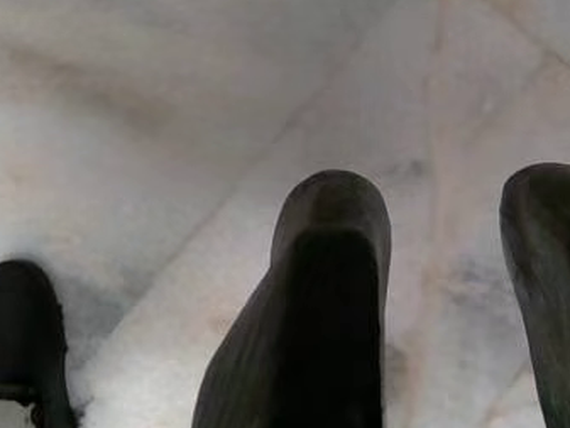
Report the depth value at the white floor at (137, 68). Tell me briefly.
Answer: About 25.7 inches.
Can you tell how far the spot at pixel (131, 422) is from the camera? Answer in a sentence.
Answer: I'd estimate 25.6 inches.
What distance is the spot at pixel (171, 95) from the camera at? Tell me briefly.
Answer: Roughly 25.6 inches from the viewpoint.
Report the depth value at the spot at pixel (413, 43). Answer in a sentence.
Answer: It's roughly 25.2 inches from the lens.
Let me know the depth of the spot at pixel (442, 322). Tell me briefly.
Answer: 25.1 inches or so.
